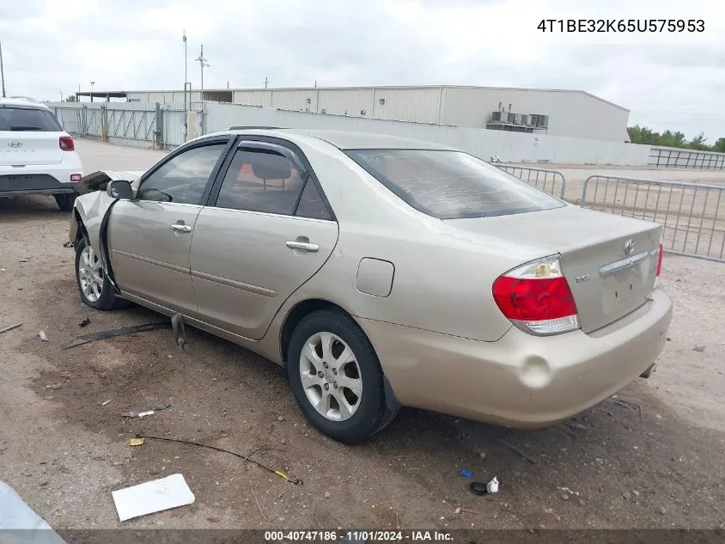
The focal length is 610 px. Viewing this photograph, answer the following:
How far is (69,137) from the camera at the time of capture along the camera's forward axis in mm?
9292

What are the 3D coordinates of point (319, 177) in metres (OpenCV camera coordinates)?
(-0.23, -0.52, 3.33)

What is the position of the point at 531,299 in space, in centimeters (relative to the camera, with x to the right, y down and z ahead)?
(70, 11, 253)

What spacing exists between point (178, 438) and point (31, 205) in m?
9.25

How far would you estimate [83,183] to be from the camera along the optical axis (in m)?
8.57

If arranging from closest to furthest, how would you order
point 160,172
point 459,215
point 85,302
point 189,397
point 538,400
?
1. point 538,400
2. point 459,215
3. point 189,397
4. point 160,172
5. point 85,302

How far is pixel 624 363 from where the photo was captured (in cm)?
285

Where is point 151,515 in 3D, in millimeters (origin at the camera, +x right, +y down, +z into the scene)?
(-915, 1055, 2633)

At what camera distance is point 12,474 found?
2.84m

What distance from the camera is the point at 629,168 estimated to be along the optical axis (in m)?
53.9

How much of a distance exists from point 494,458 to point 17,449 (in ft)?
8.04

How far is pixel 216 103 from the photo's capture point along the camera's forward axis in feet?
91.7

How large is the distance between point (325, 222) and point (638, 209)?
1007cm

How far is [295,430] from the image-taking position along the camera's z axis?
338 centimetres

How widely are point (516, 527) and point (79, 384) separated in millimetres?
2779

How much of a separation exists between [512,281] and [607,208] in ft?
40.1

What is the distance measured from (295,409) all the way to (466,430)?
1019 millimetres

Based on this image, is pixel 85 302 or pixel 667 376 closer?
pixel 667 376

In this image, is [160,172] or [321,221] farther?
[160,172]

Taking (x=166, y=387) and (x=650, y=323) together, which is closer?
(x=650, y=323)

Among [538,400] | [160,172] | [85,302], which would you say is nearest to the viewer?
[538,400]

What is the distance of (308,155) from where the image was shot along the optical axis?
135 inches

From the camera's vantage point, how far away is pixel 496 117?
45368 mm
